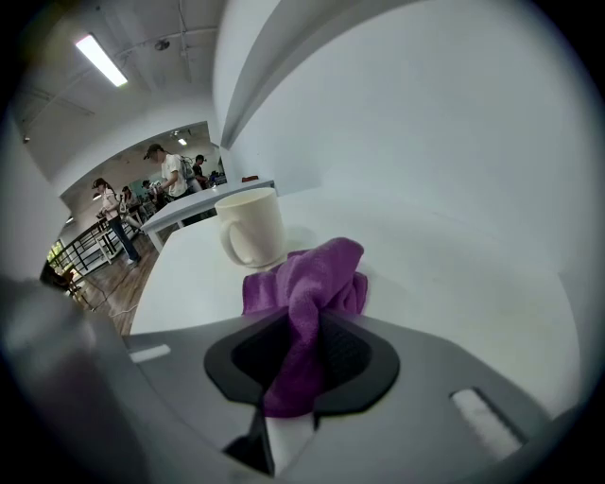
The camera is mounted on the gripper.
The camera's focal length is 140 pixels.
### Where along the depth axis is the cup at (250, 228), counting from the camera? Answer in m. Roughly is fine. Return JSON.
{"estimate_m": 0.16}

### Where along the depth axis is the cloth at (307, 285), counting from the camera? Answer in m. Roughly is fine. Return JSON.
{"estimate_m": 0.10}

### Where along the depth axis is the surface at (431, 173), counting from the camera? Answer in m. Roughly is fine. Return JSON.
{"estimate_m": 0.23}

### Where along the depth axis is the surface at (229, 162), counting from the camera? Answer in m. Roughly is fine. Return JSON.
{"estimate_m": 2.49}

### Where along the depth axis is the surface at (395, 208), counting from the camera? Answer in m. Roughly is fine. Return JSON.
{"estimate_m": 0.32}

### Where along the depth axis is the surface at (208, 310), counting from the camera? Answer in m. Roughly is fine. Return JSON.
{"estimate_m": 0.14}

